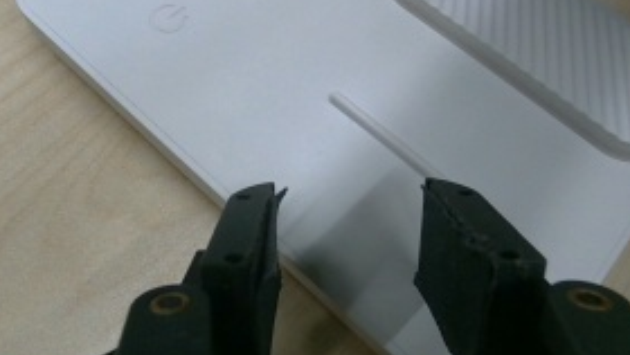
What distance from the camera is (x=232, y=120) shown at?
0.394 ft

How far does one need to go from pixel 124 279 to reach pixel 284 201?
0.043 m

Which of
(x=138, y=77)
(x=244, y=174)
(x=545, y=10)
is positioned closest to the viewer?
(x=244, y=174)

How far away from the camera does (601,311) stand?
64 millimetres

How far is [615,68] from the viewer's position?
15.2 centimetres

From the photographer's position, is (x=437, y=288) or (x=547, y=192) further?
(x=547, y=192)

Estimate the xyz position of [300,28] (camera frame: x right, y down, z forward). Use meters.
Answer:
(-0.004, -0.043, 0.141)

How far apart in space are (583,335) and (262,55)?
0.103 metres

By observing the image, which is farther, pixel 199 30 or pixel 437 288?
pixel 199 30

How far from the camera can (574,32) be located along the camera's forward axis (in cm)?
15.5

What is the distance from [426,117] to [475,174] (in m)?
0.020

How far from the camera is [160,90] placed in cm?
12.8

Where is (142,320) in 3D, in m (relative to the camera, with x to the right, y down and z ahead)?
(-0.022, 0.019, 0.063)

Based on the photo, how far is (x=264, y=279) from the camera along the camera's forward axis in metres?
0.079

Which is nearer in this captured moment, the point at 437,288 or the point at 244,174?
the point at 437,288

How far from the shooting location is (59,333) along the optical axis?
0.109 meters

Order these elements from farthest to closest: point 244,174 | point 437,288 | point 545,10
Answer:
point 545,10
point 244,174
point 437,288

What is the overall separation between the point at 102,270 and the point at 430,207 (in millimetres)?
79

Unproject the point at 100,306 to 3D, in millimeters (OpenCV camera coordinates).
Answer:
(-50, 30, 112)

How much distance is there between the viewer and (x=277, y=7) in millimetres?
144

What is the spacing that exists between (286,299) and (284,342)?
12 millimetres

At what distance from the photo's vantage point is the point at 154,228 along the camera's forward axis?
122 mm
